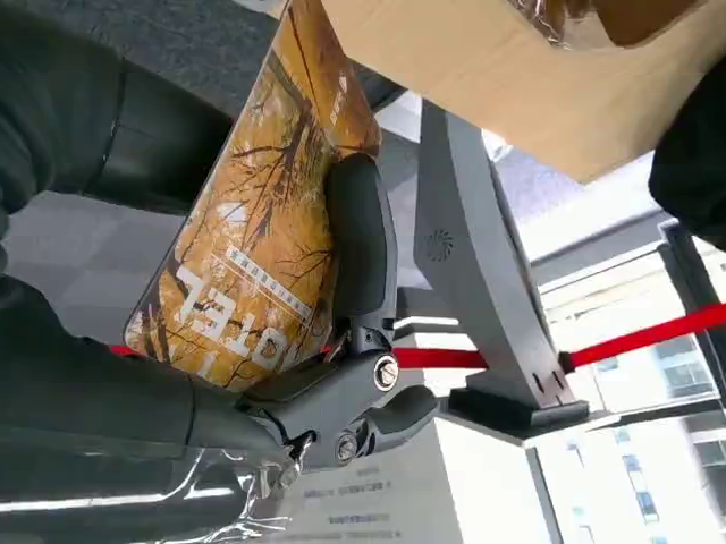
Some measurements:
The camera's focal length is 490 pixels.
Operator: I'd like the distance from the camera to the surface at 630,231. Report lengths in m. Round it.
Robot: 3.2
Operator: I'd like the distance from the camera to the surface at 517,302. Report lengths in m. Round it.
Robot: 1.3
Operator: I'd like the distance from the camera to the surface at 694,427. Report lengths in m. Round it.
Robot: 3.1
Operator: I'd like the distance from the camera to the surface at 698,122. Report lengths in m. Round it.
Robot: 0.5
